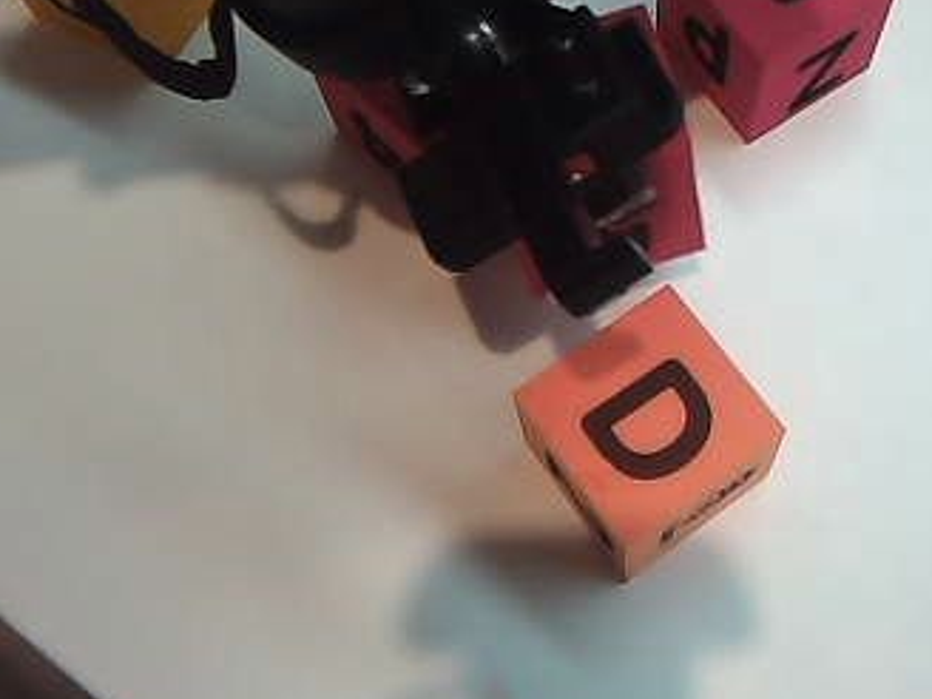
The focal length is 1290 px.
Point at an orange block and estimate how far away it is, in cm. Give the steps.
Pixel: (649, 424)
Opposite edges: (565, 489), (735, 365)
Apparent size = sqrt((735 - 565)^2 + (489 - 365)^2) = 210 px
Actual size: about 5.4 cm
Depth = focal length * actual size / apparent size = 1290 * 5.4 / 210 = 33.2 cm
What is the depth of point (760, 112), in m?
0.393
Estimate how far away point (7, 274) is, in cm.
39.2
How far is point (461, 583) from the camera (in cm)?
36.1
